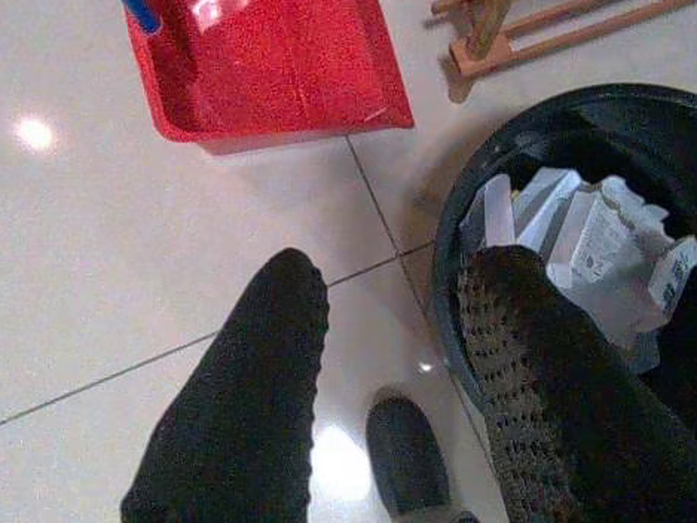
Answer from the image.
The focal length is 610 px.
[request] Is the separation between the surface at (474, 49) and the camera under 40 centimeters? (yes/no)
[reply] no
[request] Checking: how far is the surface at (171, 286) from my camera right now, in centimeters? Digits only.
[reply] 65.0
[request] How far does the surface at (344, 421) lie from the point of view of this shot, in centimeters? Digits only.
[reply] 64.7
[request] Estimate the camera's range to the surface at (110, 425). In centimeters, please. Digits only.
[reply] 63.2
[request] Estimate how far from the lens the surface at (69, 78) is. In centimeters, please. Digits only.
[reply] 67.0
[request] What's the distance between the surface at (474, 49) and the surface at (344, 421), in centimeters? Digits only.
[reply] 40.4
